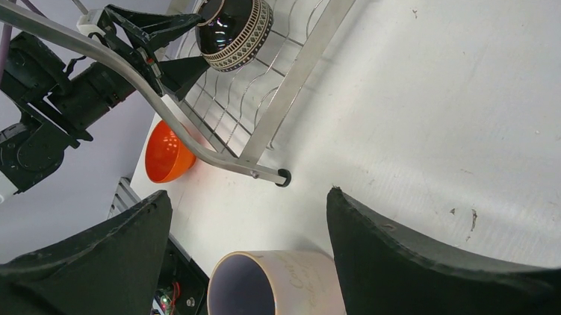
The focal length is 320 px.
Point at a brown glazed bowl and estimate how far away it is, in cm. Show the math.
Position in the image: (233, 29)
Opposite edges: (198, 13), (262, 45)
Size in the image = sqrt((262 - 198)^2 + (45 - 13)^2) = 72 px
Actual size: about 9.3 cm
Depth = focal length * actual size / size in the image = 320 * 9.3 / 72 = 41.3 cm
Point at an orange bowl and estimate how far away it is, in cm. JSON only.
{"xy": [163, 154], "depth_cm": 57.4}
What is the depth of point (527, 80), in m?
0.261
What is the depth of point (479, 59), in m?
0.288
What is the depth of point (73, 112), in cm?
36.2
